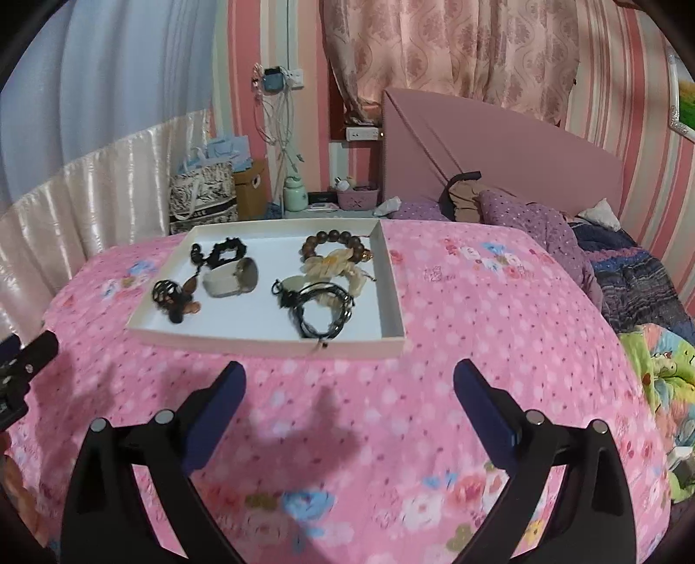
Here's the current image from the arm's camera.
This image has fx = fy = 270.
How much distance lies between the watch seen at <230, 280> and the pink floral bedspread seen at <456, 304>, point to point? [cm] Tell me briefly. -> Approximately 28 cm.
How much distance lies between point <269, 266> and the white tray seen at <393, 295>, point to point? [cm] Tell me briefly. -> Approximately 19 cm.
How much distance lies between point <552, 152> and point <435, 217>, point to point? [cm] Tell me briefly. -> Approximately 93 cm.
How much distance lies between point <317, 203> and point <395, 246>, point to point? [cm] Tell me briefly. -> Approximately 92 cm.
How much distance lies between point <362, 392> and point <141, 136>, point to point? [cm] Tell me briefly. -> Approximately 81 cm.
